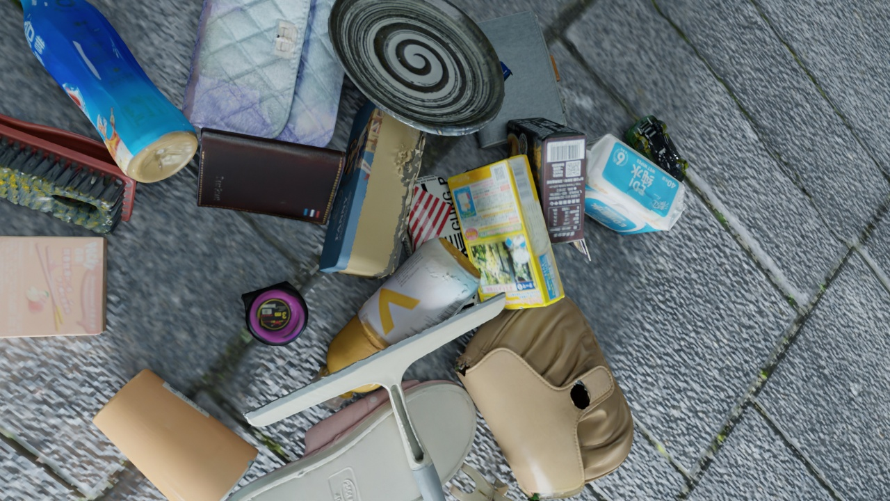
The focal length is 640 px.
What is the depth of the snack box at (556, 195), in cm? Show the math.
Endpoints: (548, 119), (552, 243)
Actual span ≈ 12.5 cm
Span in pixels = sqrt((552 - 548)^2 + (243 - 119)^2) = 124 px
Depth = focal length * actual span / span in pixels = 640 * 12.5 / 124 = 64.5 cm
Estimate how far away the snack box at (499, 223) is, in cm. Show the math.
Endpoints: (486, 164), (526, 308)
Actual span ≈ 14.3 cm
Span in pixels = sqrt((526 - 486)^2 + (308 - 164)^2) = 149 px
Depth = focal length * actual span / span in pixels = 640 * 14.3 / 149 = 61.4 cm
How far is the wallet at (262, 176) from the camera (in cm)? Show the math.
Endpoints: (198, 167), (337, 187)
Actual span ≈ 12.7 cm
Span in pixels = sqrt((337 - 198)^2 + (187 - 167)^2) = 140 px
Depth = focal length * actual span / span in pixels = 640 * 12.7 / 140 = 58.1 cm
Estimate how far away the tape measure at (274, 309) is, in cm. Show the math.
Endpoints: (245, 313), (308, 313)
Actual span ≈ 5.9 cm
Span in pixels = 308 - 245 = 63 px
Depth = focal length * actual span / span in pixels = 640 * 5.9 / 63 = 59.9 cm
